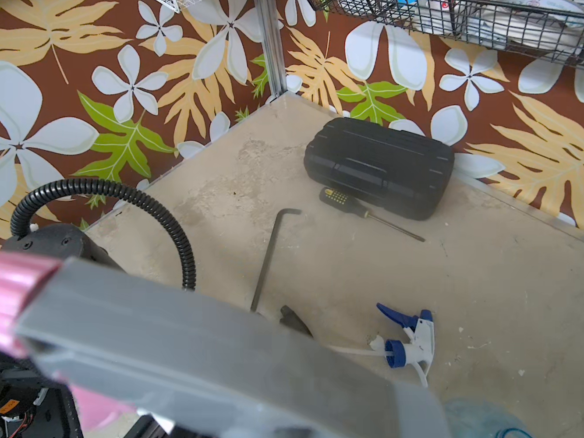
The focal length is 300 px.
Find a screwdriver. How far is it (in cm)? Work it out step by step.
Position in the image: (331, 197)
Opposite edges: (321, 192), (425, 239)
Span in the image = √((425 - 321)² + (239 - 192)²) = 114 px
Physical span ≈ 19.0 cm
Depth = focal length · physical span / span in the image = 300 · 19.0 / 114 = 50.0 cm
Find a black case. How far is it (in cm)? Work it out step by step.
Position in the image: (390, 167)
Opposite edges: (313, 139), (445, 188)
Span in the image = √((445 - 313)² + (188 - 139)²) = 141 px
Physical span ≈ 24.3 cm
Depth = focal length · physical span / span in the image = 300 · 24.3 / 141 = 51.7 cm
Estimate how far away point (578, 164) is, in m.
0.429
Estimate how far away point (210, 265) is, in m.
0.537
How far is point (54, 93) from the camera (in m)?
0.541
